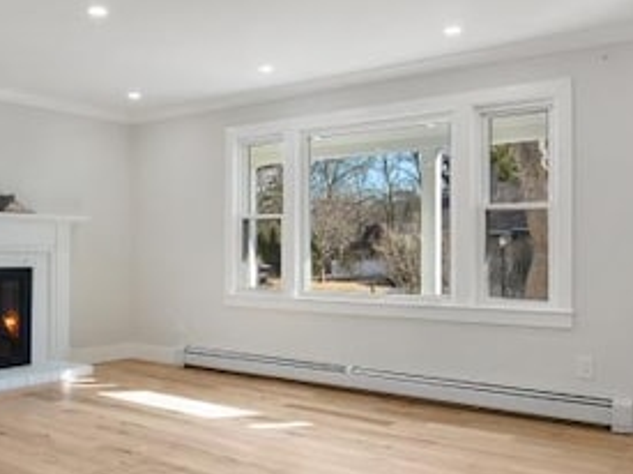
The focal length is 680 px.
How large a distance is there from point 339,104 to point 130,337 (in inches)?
123

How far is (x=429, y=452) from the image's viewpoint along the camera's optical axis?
3.75 m

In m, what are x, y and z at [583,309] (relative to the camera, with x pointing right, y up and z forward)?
(1.66, -0.46, 4.45)

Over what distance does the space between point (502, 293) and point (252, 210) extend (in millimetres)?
2376

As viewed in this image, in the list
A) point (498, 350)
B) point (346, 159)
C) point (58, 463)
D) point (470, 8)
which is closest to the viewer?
point (58, 463)

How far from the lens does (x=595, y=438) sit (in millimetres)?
4121

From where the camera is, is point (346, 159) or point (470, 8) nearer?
point (470, 8)

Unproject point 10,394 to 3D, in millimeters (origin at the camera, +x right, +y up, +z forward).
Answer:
(-2293, -1176, 4874)

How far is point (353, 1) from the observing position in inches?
149

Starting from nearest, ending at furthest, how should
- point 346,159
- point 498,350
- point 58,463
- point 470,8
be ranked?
point 58,463, point 470,8, point 498,350, point 346,159

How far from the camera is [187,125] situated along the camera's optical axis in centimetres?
638

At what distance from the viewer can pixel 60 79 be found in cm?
528

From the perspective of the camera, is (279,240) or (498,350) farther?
(279,240)

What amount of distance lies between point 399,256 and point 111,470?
284 centimetres

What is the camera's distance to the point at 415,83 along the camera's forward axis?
16.9 feet

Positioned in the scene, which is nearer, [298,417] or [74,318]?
[298,417]

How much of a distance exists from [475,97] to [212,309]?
2.90 meters

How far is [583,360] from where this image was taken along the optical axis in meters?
4.43

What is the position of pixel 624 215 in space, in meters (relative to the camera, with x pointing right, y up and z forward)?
(1.86, 0.13, 4.34)

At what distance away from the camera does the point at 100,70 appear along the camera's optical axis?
5.03m

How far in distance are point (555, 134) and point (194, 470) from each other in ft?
10.1

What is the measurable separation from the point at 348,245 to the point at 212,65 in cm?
178

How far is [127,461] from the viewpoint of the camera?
3384mm
